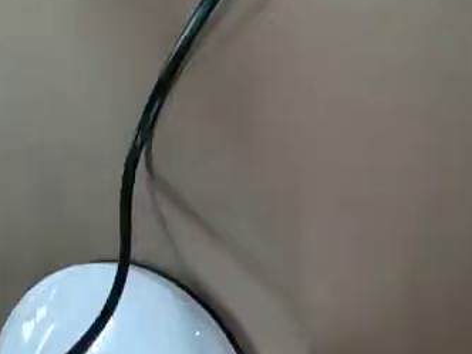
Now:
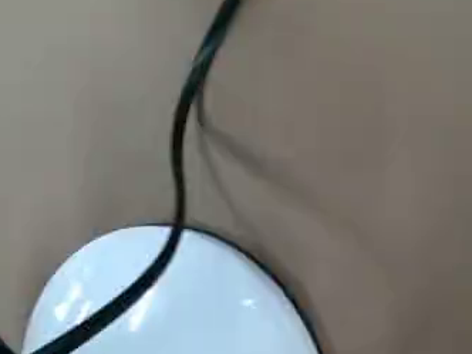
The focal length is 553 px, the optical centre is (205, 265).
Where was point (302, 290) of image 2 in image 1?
[236, 323]
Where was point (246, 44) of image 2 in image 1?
[186, 99]
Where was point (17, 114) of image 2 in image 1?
out of view
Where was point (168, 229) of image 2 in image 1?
[115, 267]
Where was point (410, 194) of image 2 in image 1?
[326, 240]
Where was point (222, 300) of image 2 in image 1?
[166, 332]
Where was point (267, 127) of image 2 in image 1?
[205, 175]
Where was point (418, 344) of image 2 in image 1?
out of view
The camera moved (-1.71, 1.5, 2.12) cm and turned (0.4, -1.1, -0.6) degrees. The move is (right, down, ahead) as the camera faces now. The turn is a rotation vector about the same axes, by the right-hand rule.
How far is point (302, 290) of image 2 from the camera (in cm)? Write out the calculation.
Same point in image 1: (236, 323)
Lens distortion: small
With the camera's turn undone = (236, 323) rotated by (-0.4, 1.1, 0.6) degrees = (246, 327)
Parallax in x = 246 − 302 = -56 px
Pixels from centre = 246 − 205 = 41 px
Depth = (focal length × move right − pixels from centre × move ahead) ÷ parallax = (553 × (-1.71) − 41 × 2.12) ÷ (-56) = (-945.63 − 86.92) ÷ (-56) = -1032.55 ÷ (-56) = 18.4 cm
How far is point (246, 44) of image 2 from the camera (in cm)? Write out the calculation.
Same point in image 1: (186, 99)
Lens distortion: small
With the camera's turn undone = (186, 99) rotated by (-0.4, 1.1, 0.6) degrees = (198, 103)
Parallax in y = 103 − 44 = 59 px
Pixels from centre = 103 − 265 = -162 px
Depth = (focal length × move down − pixels from centre × move ahead) ÷ parallax = (553 × 1.5 − (-162) × 2.12) ÷ 59 = (829.5 − (-343.44)) ÷ 59 = 1172.94 ÷ 59 = 19.9 cm
